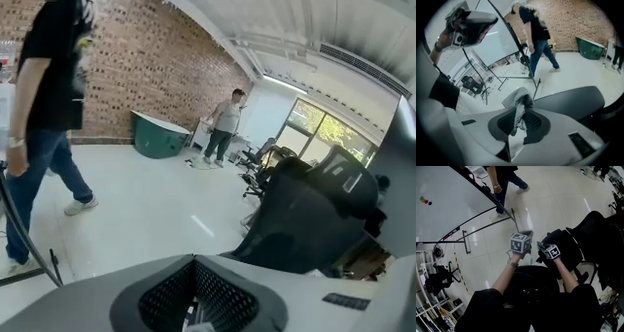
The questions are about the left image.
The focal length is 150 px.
Operator: Pixel (x=122, y=213) further away than the office chair near (x=313, y=213)?
Robot: yep
Operator: What's the distance from my viewpoint to the green tub near (x=159, y=136) (mm)?
Robot: 2412 mm
Operator: Need the farther of pixel (x=274, y=232) and pixel (x=94, y=231) from the camera.
Robot: pixel (x=94, y=231)
Operator: What distance is pixel (x=299, y=181) from the camera at (mm)?
Robot: 462 mm
Operator: Quick one: depth of pixel (x=285, y=106) (mm)?
Robot: 3925 mm
Operator: Please report the distance between the lens and pixel (x=95, y=122). Answer in mm.
Robot: 1801 mm
Operator: Pixel (x=114, y=232) is how far from the camera (mm)?
Robot: 1107 mm
